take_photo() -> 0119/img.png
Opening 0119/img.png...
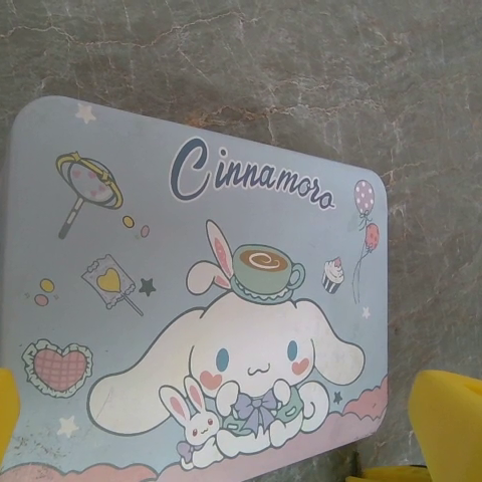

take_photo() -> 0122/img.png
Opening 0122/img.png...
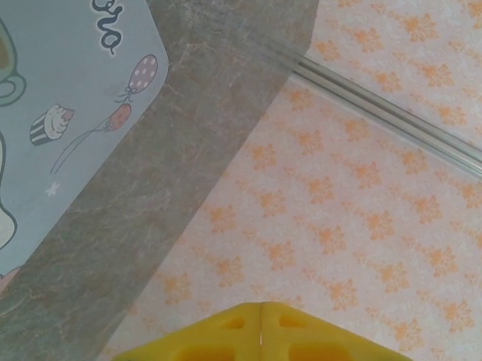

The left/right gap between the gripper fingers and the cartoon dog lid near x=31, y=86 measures 2.5 inches to the left.
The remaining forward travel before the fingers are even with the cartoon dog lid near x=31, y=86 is 1.5 inches.
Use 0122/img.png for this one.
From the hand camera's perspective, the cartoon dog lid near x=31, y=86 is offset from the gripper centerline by 1.9 inches up.
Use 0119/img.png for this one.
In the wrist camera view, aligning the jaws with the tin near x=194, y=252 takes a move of 0.3 inches to the left and 0.4 inches up.
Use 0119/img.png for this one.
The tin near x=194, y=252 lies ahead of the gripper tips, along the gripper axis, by 2.1 inches.
